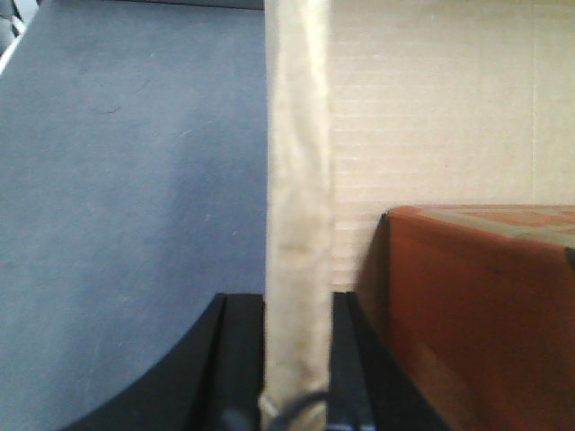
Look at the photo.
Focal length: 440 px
distance the smaller reddish-brown box at <485, 306> and the big cardboard box at <431, 118>
~14cm

How far into the scene is pixel <29, 47>, counting from the camera?
~75cm

Say the depth of the big cardboard box at <431, 118>.
~26cm

Looking at this photo, is pixel <175, 279> farther from the camera than the smaller reddish-brown box at <485, 306>? True or false?
true

Estimate depth: pixel <180, 92>.
~71cm

Guess how far pixel <411, 346> is from the lens.
~20cm

